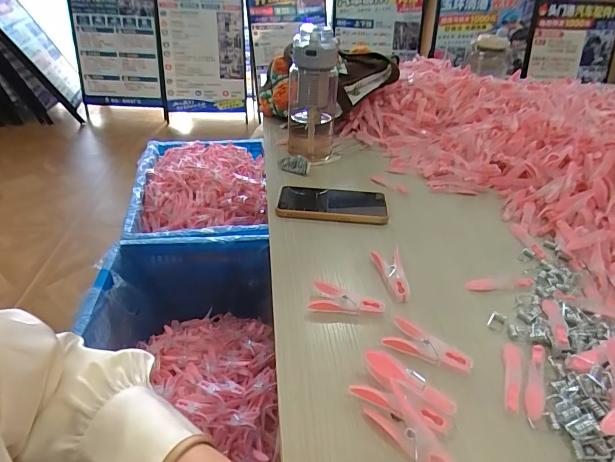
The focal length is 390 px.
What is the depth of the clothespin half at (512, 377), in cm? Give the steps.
Opposite edges: (510, 342), (513, 412)
Physical size across the line of sight: about 6.2 cm
Size in the image = sqrt((513 - 510)^2 + (412 - 342)^2) = 70 px
Distance = focal length * physical size / size in the image = 390 * 6.2 / 70 = 34.5 cm
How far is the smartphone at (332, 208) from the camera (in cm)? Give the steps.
Opposite edges: (277, 201), (387, 209)
Physical size across the line of sight: about 16.1 cm
Size in the image = sqrt((387 - 277)^2 + (209 - 201)^2) = 110 px
Distance = focal length * physical size / size in the image = 390 * 16.1 / 110 = 57.1 cm
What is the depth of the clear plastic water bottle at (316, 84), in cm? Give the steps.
Opposite edges: (315, 24), (311, 162)
Physical size across the line of sight: about 23.6 cm
Size in the image = sqrt((315 - 311)^2 + (162 - 24)^2) = 138 px
Distance = focal length * physical size / size in the image = 390 * 23.6 / 138 = 66.7 cm
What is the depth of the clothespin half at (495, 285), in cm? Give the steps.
Opposite edges: (465, 286), (533, 281)
Physical size across the line of sight: about 7.9 cm
Size in the image = sqrt((533 - 465)^2 + (286 - 281)^2) = 68 px
Distance = focal length * physical size / size in the image = 390 * 7.9 / 68 = 45.3 cm
